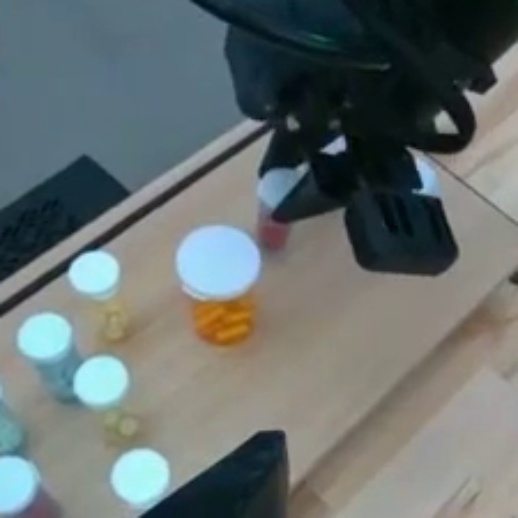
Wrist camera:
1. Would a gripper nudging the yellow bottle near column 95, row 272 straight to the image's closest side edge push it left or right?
left
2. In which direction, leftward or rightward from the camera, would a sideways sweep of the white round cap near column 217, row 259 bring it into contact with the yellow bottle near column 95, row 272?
leftward
